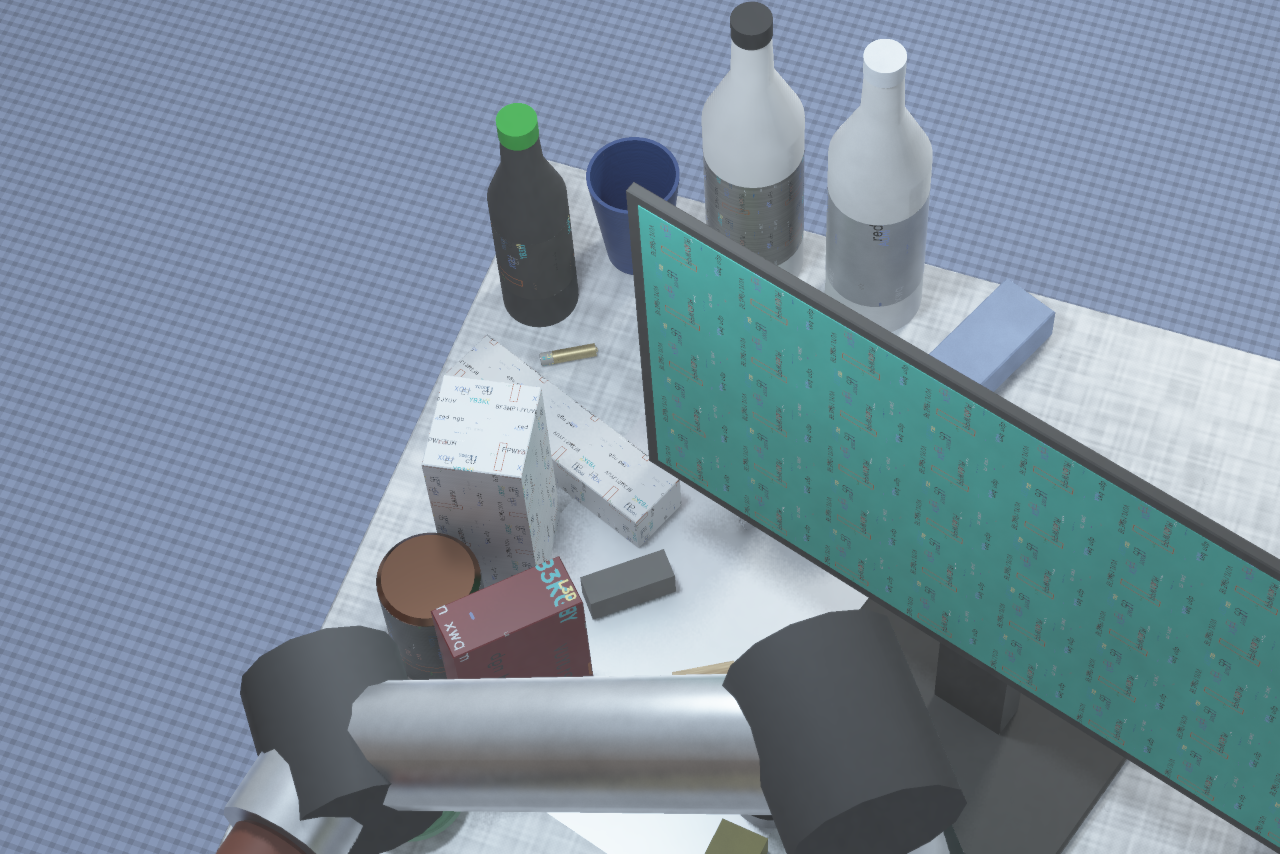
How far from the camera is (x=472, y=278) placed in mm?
3130

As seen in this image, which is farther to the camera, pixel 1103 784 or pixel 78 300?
pixel 78 300

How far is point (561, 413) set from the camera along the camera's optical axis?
2.087 m

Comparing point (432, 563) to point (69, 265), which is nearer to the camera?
point (432, 563)

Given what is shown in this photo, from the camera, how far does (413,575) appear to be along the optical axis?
1945 mm

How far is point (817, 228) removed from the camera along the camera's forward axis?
3.143 meters

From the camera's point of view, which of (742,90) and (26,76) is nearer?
(742,90)

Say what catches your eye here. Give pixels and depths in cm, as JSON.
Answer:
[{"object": "battery", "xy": [568, 354], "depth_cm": 215.0}, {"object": "bottle", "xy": [531, 225], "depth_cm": 205.5}]

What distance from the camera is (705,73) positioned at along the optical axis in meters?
3.261

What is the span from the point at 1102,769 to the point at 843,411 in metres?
0.395

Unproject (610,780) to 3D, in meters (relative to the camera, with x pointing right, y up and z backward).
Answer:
(-0.016, -0.191, -1.495)

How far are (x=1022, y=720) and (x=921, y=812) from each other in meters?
0.564

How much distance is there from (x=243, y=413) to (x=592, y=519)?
1050 millimetres

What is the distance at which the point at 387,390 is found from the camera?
306.0cm

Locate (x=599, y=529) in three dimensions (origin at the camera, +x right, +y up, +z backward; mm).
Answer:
(-30, -77, -2082)

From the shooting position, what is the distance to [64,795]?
2.832 metres

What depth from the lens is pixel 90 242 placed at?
317.9 centimetres

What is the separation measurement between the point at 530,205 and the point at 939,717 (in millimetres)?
478
